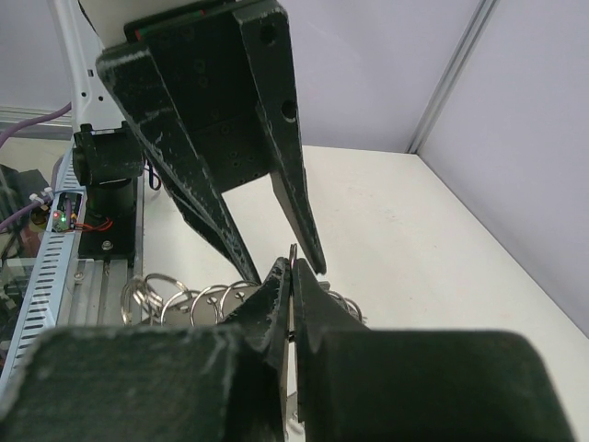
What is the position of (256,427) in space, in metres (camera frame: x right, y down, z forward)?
(-0.005, 0.028, 0.049)

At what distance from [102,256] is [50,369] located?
516 millimetres

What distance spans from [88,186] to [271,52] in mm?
439

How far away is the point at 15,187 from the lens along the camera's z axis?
580mm

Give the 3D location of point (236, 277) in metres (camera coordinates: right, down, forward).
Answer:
(-0.086, 0.077, 0.514)

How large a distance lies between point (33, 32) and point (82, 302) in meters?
0.51

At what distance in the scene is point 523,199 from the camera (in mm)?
734

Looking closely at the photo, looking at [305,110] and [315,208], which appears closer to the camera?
[315,208]

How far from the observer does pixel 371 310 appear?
52.9cm

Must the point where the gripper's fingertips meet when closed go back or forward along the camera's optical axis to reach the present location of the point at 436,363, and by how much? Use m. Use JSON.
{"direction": "back", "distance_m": 0.117}

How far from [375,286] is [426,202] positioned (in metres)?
0.33

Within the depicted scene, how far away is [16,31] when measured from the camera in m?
0.61

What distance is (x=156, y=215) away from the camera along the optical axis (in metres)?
0.57

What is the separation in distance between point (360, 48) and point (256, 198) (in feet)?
1.42

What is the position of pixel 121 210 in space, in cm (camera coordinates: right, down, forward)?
(-26.0, -2.0, 53.1)

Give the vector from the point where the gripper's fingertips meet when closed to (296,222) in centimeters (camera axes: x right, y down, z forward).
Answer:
(0.2, -1.8, 2.4)

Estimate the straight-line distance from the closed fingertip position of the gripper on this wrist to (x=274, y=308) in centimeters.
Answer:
5.7

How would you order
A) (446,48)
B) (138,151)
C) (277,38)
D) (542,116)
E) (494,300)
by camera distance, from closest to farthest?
1. (277,38)
2. (138,151)
3. (494,300)
4. (542,116)
5. (446,48)

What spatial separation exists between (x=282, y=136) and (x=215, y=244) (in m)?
0.07

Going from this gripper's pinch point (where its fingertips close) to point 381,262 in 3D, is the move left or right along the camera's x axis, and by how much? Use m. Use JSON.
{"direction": "right", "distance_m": 0.148}

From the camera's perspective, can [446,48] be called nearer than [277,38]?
No

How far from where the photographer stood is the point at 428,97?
3.111 feet

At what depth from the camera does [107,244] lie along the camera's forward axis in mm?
497

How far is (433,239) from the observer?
0.70 m

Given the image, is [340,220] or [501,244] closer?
[340,220]

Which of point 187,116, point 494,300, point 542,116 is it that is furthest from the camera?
point 542,116

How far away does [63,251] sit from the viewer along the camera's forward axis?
0.48 meters
